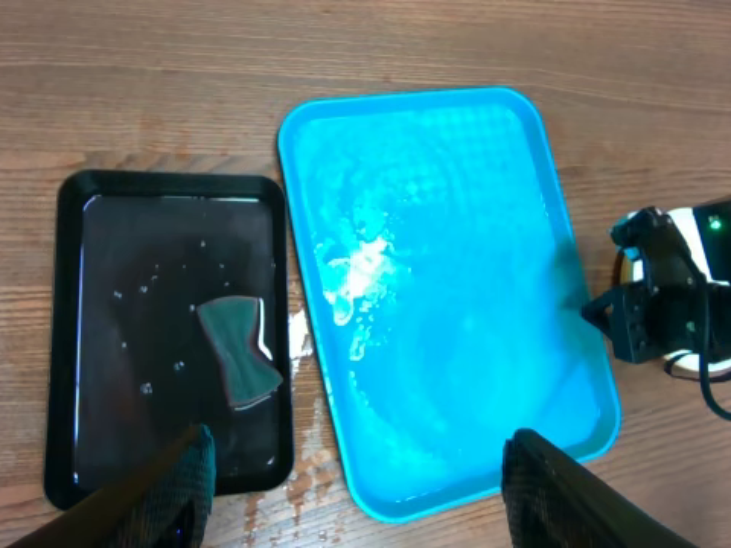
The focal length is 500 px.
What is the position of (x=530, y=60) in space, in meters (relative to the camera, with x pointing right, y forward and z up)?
(0.201, 0.602, 0.261)

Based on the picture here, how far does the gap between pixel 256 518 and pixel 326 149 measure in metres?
0.35

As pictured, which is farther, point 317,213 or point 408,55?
point 408,55

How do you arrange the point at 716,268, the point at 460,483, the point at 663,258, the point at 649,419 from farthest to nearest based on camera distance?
the point at 649,419 > the point at 460,483 > the point at 663,258 > the point at 716,268

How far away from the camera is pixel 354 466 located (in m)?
0.46

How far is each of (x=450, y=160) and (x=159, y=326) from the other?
1.117ft

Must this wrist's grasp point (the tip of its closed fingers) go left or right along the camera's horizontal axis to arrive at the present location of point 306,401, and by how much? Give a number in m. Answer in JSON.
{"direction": "left", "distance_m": 0.053}

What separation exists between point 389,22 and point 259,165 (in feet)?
0.76

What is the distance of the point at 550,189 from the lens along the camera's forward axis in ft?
1.84

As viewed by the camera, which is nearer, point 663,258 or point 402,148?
point 663,258

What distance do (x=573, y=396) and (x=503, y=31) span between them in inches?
17.14

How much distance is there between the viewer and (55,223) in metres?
0.43

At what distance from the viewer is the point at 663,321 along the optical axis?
41.7cm

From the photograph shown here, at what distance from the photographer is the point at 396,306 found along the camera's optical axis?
0.50 meters

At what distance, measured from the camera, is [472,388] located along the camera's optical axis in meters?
0.50

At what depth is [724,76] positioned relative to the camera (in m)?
0.69

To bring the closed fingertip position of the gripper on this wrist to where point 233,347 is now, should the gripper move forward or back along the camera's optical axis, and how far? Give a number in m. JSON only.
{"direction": "forward", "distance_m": 0.328}

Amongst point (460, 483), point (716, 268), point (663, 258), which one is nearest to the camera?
point (716, 268)

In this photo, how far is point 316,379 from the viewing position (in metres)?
0.46

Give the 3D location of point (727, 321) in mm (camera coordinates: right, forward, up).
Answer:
(267, 364, -36)

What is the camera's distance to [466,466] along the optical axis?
0.48 meters

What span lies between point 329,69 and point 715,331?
43.1cm

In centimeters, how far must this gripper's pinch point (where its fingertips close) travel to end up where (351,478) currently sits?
38.0

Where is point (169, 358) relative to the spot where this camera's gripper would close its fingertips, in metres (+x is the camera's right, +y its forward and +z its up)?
(-0.170, 0.337, -0.040)

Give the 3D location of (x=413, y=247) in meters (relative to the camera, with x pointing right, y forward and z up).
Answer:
(0.049, 0.512, 0.027)

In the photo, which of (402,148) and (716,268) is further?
(402,148)

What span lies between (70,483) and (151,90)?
0.36m
